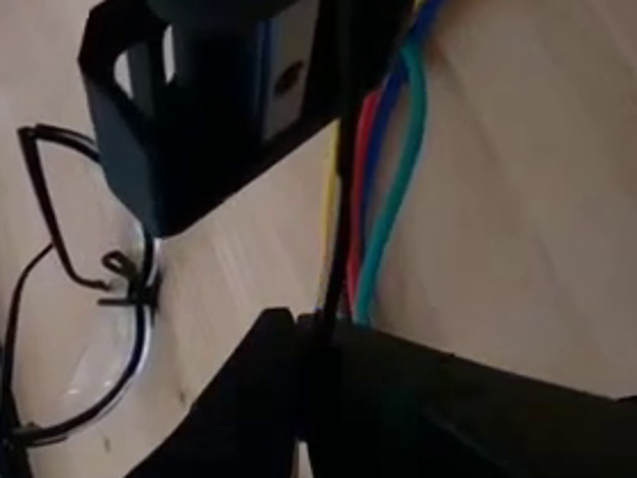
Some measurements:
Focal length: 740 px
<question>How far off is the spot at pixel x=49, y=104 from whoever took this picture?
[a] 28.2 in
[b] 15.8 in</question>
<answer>b</answer>
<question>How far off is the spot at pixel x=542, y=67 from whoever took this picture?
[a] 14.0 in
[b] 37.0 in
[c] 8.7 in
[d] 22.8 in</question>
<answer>c</answer>
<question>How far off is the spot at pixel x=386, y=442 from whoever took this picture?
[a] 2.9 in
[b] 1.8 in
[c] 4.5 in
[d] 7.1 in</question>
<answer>a</answer>
